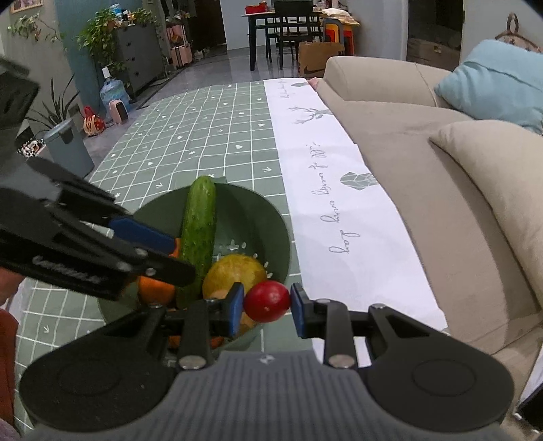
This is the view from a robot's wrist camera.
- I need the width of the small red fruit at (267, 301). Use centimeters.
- 2.7 centimeters
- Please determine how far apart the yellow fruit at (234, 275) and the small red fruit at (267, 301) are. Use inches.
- 3.7 inches
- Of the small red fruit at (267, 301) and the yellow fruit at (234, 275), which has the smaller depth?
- the small red fruit
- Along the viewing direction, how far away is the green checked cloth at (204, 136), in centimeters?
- 54.3 centimeters
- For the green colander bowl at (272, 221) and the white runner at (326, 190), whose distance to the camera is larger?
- the white runner
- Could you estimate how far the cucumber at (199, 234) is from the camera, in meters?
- 0.247 meters
